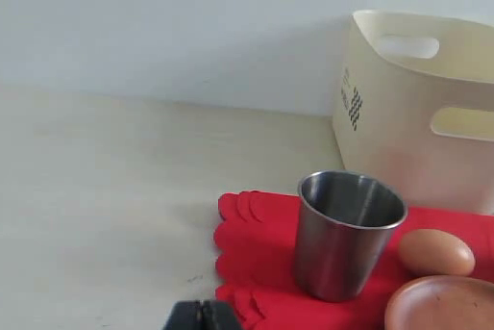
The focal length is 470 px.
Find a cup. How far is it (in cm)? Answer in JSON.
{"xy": [343, 234], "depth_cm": 31.9}
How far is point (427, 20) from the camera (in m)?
0.575
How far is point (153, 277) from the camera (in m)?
0.380
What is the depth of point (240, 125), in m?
0.631
